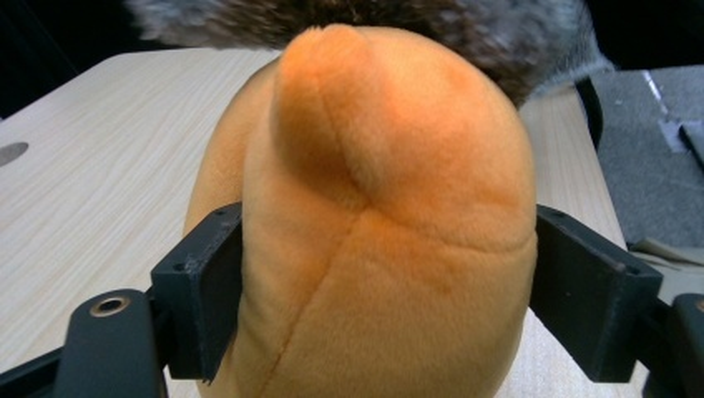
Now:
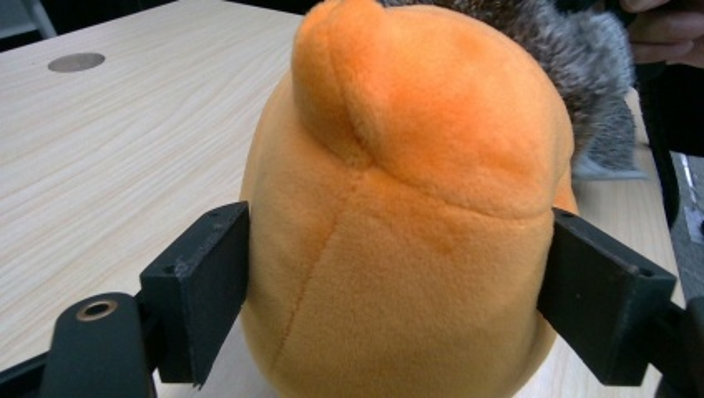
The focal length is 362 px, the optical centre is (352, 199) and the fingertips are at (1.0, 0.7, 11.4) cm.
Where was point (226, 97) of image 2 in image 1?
[152, 151]
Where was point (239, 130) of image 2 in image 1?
[168, 183]
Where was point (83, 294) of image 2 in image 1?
out of view
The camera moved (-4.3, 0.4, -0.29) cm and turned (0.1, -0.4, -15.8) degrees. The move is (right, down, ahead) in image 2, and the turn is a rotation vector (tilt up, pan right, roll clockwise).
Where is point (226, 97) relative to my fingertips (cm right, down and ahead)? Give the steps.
Match in image 1: (152, 151)
Lens distortion: small
Without the rotation = (152, 151) rotated by (-0.1, 0.4, 15.8) degrees = (176, 100)
Parallax in x = 176 - 226 = -50 px
Pixels from centre = 176 - 352 = -176 px
Depth = (focal length · move right - pixels from centre · move ahead) / parallax = (362 · (-4.3) - (-176) · (-0.29)) / (-50) = (-1556.6 - 51.04) / (-50) = -1607.64 / (-50) = 32.2 cm
Right of the camera = (x - centre x) · depth / focal length = (226 - 352) · 32.2 / 362 = -11.2 cm
Down from the camera = (y - centre y) · depth / focal length = (97 - 199) · 32.2 / 362 = -9.1 cm
From the fingertips = (right, down, depth) - fingertips = (-11.2, -9.1, 32.2) - (1.0, 0.7, 11.4) = (-12.2, -9.8, 20.8) cm
Between the fingers? no
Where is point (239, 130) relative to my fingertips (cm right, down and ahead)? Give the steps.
Match in image 1: (168, 183)
Lens distortion: small
Without the rotation = (168, 183) rotated by (-0.1, 0.4, 15.8) degrees = (182, 135)
Parallax in x = 182 - 239 = -57 px
Pixels from centre = 182 - 352 = -170 px
Depth = (focal length · move right - pixels from centre · move ahead) / parallax = (362 · (-4.3) - (-170) · (-0.29)) / (-57) = (-1556.6 - 49.3) / (-57) = -1605.9 / (-57) = 28.2 cm
Right of the camera = (x - centre x) · depth / focal length = (239 - 352) · 28.2 / 362 = -8.8 cm
Down from the camera = (y - centre y) · depth / focal length = (130 - 199) · 28.2 / 362 = -5.4 cm
From the fingertips = (right, down, depth) - fingertips = (-8.8, -5.4, 28.2) - (1.0, 0.7, 11.4) = (-9.8, -6.1, 16.8) cm
Between the fingers? no
